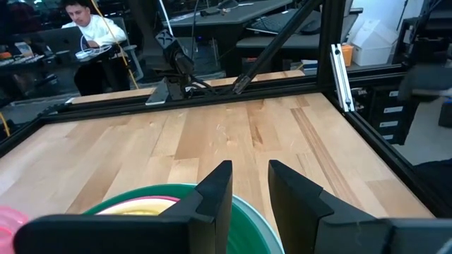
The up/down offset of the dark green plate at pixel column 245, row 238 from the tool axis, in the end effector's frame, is 13 cm down.
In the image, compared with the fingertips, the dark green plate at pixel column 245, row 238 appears lower.
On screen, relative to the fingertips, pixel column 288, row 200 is lower.
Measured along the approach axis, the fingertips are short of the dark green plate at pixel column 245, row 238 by 8 cm.
